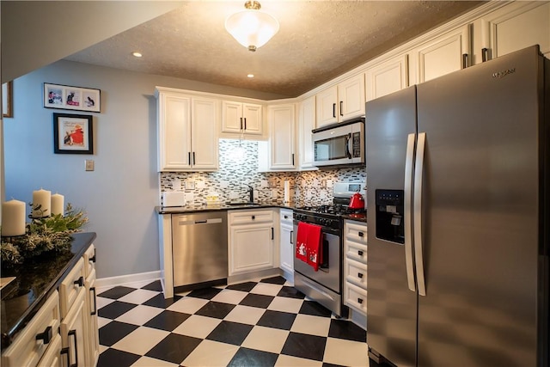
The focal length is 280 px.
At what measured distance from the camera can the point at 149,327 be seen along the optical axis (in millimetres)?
2250

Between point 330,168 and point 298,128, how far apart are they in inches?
29.6

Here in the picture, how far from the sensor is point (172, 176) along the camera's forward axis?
3.41 meters

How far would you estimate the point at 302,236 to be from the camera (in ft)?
9.07

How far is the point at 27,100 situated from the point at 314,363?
3553 mm

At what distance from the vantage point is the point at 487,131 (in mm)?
1229

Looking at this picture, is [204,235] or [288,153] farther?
[288,153]

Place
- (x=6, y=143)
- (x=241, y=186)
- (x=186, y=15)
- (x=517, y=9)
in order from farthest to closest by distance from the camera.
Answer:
(x=241, y=186)
(x=6, y=143)
(x=186, y=15)
(x=517, y=9)

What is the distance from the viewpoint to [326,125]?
3.02 meters

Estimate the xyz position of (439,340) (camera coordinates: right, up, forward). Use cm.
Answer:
(85, -81, 142)

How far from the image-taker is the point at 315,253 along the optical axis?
255 centimetres

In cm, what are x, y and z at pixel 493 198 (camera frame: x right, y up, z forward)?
(96, -7, 121)

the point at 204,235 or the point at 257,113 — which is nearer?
the point at 204,235

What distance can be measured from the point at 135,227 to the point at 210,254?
986 mm

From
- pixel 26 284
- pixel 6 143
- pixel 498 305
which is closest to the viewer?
pixel 26 284

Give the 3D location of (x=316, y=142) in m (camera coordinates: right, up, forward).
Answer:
(0.47, 0.47, 3.11)

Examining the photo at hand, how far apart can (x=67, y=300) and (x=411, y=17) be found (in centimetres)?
285

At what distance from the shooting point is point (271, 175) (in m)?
4.02

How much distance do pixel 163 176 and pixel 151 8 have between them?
6.63 ft

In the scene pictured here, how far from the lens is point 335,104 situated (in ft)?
9.49

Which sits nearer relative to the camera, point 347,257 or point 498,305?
point 498,305

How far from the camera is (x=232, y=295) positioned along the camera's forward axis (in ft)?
9.51

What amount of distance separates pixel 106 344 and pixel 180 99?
243 centimetres
